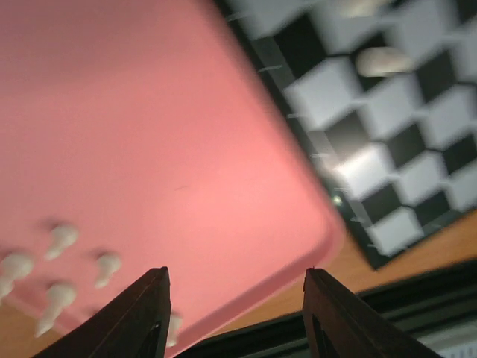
**Test item: indicate whether the pink tray seen at x=144, y=136 is located left or right of the gripper.
A: left
B: right**
A: left

**if the hand moves 19 centimeters straight ahead, does it still fall short of the pink tray seen at x=144, y=136
A: No
B: Yes**
A: No

